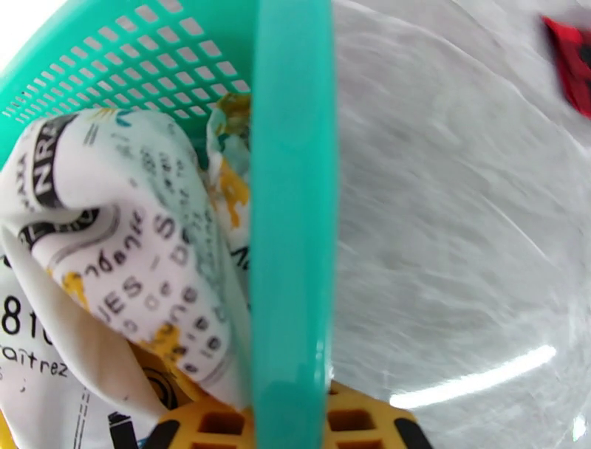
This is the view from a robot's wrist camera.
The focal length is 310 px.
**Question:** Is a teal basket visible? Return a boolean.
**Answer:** True

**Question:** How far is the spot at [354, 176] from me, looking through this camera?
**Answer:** It's about 0.155 meters away.

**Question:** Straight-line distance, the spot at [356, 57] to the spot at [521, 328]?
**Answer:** My estimate is 0.183 meters.

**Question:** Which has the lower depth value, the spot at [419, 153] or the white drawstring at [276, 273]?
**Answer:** This photo doesn't show any white drawstring.

